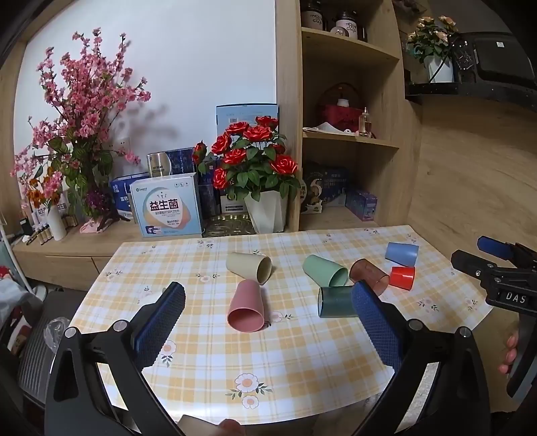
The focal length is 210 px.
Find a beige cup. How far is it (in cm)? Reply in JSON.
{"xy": [249, 266], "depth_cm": 48.2}
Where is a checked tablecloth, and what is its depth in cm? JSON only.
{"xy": [288, 362], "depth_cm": 30.8}
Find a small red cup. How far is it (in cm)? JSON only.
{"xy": [402, 278], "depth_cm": 43.5}
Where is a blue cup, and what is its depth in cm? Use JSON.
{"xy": [401, 254], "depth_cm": 52.5}
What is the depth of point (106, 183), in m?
0.814
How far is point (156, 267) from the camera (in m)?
0.551
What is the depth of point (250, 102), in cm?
84.9
